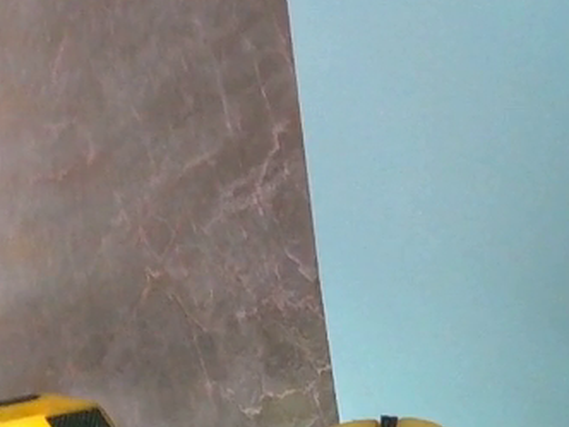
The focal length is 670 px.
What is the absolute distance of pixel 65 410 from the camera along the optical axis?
218 mm

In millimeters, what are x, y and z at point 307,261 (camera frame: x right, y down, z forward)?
(7, 13, 182)

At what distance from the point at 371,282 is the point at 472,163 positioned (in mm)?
43

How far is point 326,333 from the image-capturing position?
0.585 feet

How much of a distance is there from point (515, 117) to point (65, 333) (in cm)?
30.0

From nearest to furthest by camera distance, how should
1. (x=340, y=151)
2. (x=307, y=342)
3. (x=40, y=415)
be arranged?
(x=340, y=151)
(x=307, y=342)
(x=40, y=415)

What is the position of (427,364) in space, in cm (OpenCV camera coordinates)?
(3.2, 3.3, 14.6)

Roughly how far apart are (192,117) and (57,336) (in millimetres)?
201

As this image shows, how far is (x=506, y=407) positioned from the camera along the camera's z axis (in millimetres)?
128

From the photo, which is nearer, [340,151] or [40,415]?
[340,151]

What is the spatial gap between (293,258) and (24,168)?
246 millimetres

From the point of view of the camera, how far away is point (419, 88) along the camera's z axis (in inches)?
5.46

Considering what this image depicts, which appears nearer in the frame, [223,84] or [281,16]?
[281,16]

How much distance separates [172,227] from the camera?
24.7 cm

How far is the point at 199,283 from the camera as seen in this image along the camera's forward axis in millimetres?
235

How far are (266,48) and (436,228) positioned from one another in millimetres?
76

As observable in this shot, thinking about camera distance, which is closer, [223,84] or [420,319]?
[420,319]

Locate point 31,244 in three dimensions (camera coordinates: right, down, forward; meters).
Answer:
(-0.137, 0.017, 0.394)

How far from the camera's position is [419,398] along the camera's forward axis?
0.490 feet

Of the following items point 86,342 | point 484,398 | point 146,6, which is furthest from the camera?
point 86,342

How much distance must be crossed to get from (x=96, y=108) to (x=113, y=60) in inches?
1.13

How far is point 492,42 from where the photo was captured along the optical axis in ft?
0.397

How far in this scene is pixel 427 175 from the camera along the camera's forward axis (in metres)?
0.140
